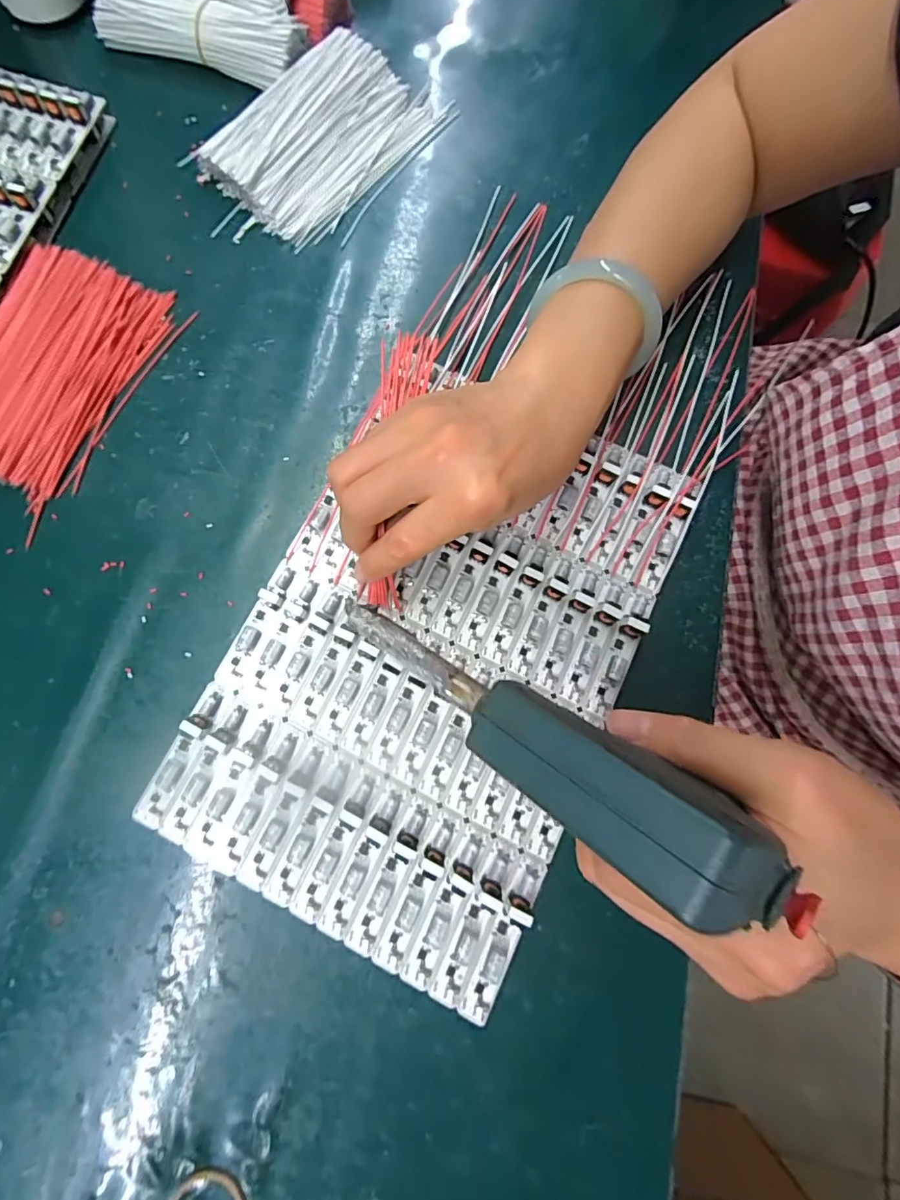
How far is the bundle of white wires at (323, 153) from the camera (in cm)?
34.3
